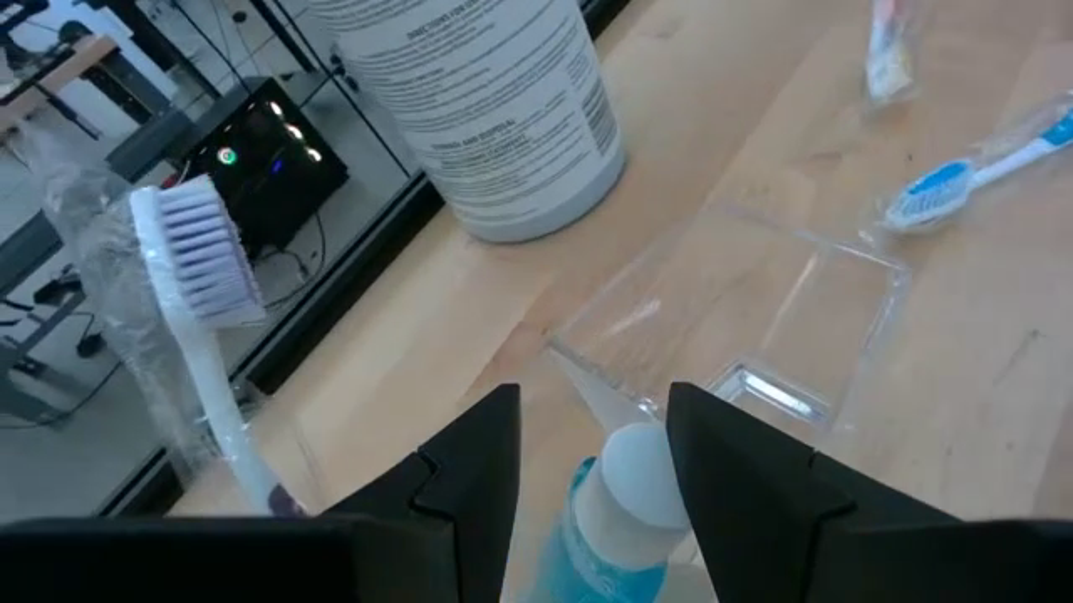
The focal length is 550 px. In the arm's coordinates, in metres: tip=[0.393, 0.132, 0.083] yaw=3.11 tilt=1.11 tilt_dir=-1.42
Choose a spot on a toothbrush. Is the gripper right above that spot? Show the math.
Toothbrush: at (933, 198)
Spot straight below the gripper: (675, 545)
Offset right in the image ≈ 0.120 m
Offset up in the image ≈ 0.108 m
Image right, in the arm's axes = (cos(yaw), sin(yaw)) = (cos(3.11), sin(3.11)) = (-1.000, 0.032)
Image up, in the arm's axes = (-sin(yaw), cos(yaw)) = (-0.032, -1.000)
Move = offset right × image right + offset up × image up = 0.120 × (-1.000, 0.032) + 0.108 × (-0.032, -1.000) = (-0.123, -0.104) m
Target = tip + move = (0.393, 0.132) + (-0.123, -0.104) = (0.270, 0.028) m
Distance to move = √((-0.123)² + (-0.104)²) = 0.161 m
Lined up (within 0.02 m)? 0.161 ≥ 0.02, so no
